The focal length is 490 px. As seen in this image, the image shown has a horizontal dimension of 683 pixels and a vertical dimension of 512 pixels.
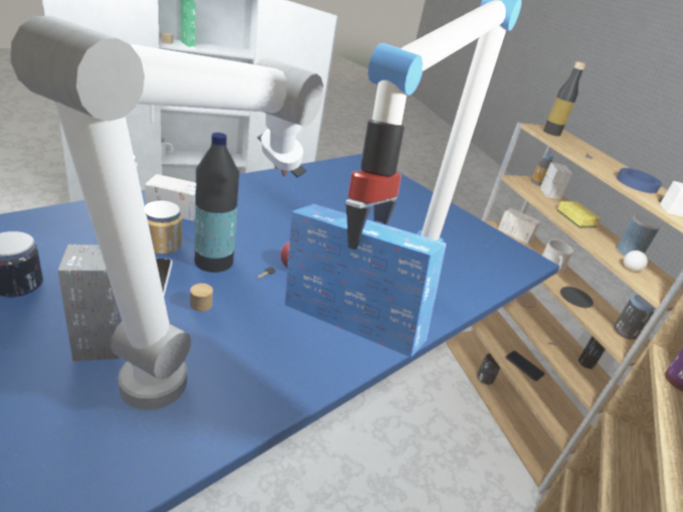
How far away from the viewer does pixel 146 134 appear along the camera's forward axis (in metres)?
2.382

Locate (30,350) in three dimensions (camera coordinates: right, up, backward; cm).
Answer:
(-53.0, -16.1, -86.4)

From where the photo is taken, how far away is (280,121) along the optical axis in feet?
2.482

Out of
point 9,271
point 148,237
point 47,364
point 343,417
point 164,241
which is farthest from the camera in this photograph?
point 343,417

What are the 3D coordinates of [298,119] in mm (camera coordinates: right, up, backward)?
(-63, 201, -717)

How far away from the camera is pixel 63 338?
897 mm

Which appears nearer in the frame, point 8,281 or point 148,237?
point 148,237

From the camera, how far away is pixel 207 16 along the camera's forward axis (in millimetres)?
2319

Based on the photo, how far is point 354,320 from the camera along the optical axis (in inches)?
29.26

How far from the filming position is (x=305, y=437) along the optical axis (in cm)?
164.7

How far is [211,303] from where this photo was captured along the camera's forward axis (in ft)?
3.357

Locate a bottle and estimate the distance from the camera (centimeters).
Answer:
(215, 207), 103.3 centimeters

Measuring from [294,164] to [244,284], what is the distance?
1.185 ft

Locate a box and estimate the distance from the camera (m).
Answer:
(172, 194), 1.255 m

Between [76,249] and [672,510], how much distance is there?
103.3cm

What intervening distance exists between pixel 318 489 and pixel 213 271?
805 millimetres

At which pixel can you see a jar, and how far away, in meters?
[164, 226], 1.104 meters

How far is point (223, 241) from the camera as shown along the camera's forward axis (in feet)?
3.571

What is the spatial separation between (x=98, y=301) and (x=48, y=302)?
0.783ft

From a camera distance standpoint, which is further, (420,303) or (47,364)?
(47,364)
